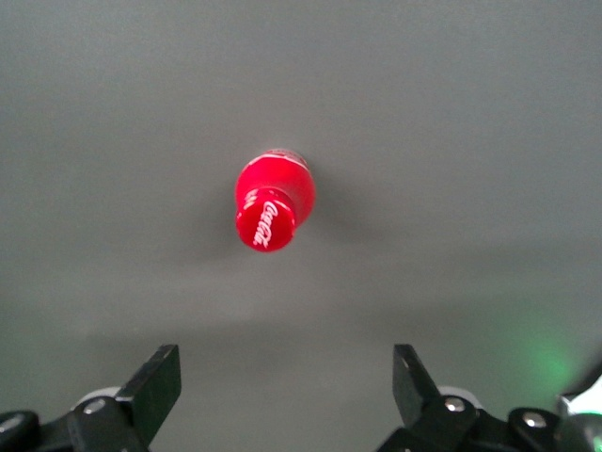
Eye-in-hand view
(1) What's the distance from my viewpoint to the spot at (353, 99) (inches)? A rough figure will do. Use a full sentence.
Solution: The z-distance from the camera to the spot at (353, 99) is 13 inches.
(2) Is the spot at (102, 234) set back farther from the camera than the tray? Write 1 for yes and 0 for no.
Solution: I can't spot any tray.
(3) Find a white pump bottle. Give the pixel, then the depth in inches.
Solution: I don't see any white pump bottle in this image.
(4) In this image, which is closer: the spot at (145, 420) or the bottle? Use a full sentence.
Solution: Of the bottle and the spot at (145, 420), the one nearer the lens is the spot at (145, 420).
